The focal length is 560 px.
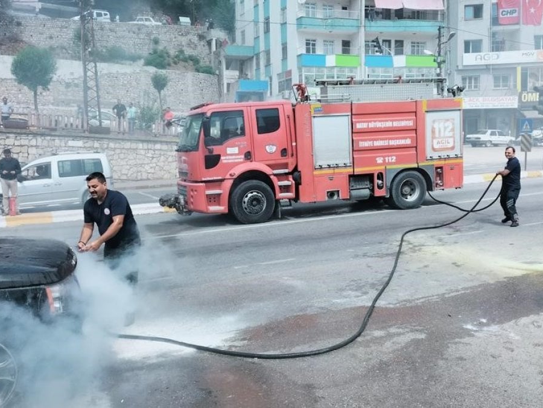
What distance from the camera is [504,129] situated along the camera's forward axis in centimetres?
5107

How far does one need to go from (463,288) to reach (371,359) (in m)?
2.46

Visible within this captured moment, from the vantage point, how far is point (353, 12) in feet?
149

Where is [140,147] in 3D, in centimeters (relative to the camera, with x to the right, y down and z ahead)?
(-587, -255, 2489)

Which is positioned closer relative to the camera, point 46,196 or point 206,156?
point 206,156

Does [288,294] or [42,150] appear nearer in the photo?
[288,294]

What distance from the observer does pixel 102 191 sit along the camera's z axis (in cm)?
548

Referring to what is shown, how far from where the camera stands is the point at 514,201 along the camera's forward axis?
10408mm

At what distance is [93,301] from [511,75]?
176ft

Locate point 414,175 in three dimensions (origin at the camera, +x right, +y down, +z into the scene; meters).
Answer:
(3.29, -0.65, 12.84)

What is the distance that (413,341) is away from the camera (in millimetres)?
5015

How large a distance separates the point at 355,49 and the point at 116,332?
43.7m

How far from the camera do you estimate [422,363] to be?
4530mm

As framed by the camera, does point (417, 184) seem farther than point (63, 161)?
No

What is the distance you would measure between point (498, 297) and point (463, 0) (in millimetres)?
52828

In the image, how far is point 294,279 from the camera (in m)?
7.14

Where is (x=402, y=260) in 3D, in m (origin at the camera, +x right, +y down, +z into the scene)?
(1.89, 0.81, 8.09)

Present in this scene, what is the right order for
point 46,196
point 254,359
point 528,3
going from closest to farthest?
point 254,359
point 46,196
point 528,3

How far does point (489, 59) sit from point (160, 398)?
53.6 meters

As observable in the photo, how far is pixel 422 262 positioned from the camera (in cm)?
791

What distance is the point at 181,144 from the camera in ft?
39.2

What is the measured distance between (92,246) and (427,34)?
1875 inches

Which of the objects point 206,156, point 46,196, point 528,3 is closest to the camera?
point 206,156
